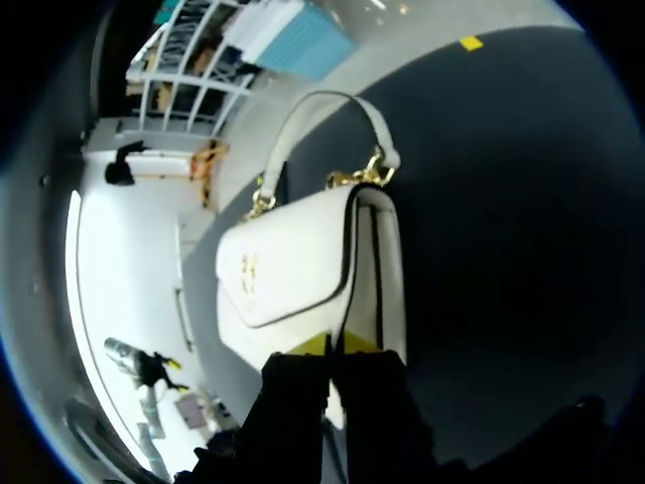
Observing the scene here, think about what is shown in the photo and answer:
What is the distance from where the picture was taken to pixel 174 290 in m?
2.056

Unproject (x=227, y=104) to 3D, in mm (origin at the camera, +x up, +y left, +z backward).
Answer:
(2195, 1575, -2383)

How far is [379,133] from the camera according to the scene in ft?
0.427

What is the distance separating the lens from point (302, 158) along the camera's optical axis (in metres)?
0.196

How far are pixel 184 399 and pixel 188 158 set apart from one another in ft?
11.664

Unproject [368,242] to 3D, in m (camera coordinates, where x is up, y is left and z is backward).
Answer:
(0.005, -0.022, -0.128)

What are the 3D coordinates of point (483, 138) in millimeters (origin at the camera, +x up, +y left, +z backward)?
(64, -86, -87)

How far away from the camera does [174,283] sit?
2.286 meters

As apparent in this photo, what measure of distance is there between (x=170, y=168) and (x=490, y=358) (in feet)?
11.891

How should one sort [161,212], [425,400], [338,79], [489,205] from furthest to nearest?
[161,212]
[338,79]
[425,400]
[489,205]

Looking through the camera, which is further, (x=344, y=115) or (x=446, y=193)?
(x=344, y=115)

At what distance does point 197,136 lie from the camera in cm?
260.0

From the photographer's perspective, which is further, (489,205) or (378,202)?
(378,202)

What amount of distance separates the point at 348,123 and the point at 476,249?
0.135 metres

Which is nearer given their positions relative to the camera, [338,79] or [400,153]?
[400,153]

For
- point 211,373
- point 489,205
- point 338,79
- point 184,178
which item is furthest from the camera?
point 184,178

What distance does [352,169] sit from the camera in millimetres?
155

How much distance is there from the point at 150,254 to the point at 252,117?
7.082 ft

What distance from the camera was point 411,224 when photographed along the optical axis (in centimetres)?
12.5

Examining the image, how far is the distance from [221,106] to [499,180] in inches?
155.77

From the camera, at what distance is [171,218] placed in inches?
92.71

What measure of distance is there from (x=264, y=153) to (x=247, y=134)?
0.630 m

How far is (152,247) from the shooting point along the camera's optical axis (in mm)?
2096
